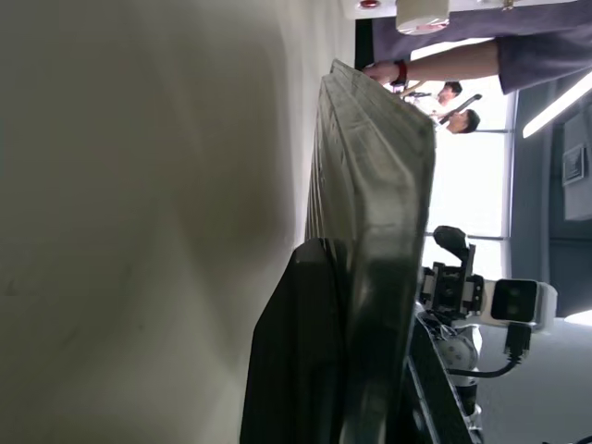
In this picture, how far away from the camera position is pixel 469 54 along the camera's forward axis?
976 millimetres

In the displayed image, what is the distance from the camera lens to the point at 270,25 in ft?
0.536

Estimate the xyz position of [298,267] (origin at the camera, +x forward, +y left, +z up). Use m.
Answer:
(0.073, 0.000, -0.009)

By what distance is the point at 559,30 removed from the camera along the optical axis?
0.925 metres

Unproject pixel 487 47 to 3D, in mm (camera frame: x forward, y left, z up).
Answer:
(975, -516, 477)

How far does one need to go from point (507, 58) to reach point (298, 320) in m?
1.174

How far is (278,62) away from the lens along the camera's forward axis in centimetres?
17.7

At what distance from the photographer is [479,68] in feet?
3.231

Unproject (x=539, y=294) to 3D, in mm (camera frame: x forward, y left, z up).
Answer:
(347, -234, -69)

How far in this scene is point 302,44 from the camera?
210 millimetres

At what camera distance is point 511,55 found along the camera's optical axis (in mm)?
973

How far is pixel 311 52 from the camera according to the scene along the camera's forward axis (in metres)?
0.231

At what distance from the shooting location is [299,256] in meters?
0.077
